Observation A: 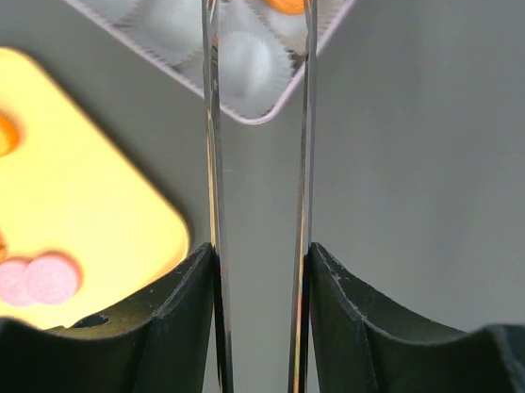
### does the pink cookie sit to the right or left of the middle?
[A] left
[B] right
A

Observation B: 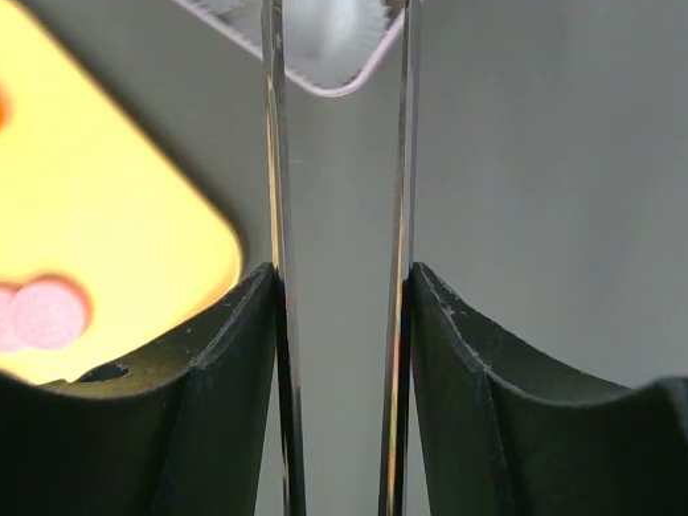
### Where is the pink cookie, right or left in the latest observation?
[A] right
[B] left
B

